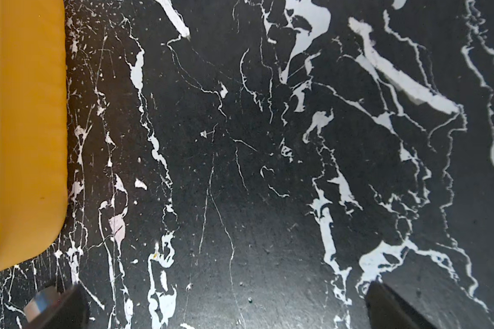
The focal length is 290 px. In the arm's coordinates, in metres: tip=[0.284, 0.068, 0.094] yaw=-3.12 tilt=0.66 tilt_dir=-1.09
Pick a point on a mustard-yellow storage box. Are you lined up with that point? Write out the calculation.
Mustard-yellow storage box: at (32, 107)
Spot straight below the gripper: (277, 242)
Offset right in the image: about -0.157 m
Offset up in the image: about 0.079 m
Image right, in the arm's axes = (cos(yaw), sin(yaw)) = (cos(-3.12), sin(-3.12)) = (-1.000, -0.022)
Image up, in the arm's axes = (-sin(yaw), cos(yaw)) = (0.022, -1.000)
Move = offset right * image right + offset up * image up = -0.157 * (-1.000, -0.022) + 0.079 * (0.022, -1.000) = (0.159, -0.076) m
Target = tip + move = (0.284, 0.068) + (0.159, -0.076) = (0.443, -0.008) m
Distance to move = sqrt(0.159^2 + (-0.076)^2) = 0.176 m
Lined up (within 0.02 m)? 0.176 >= 0.02, so no
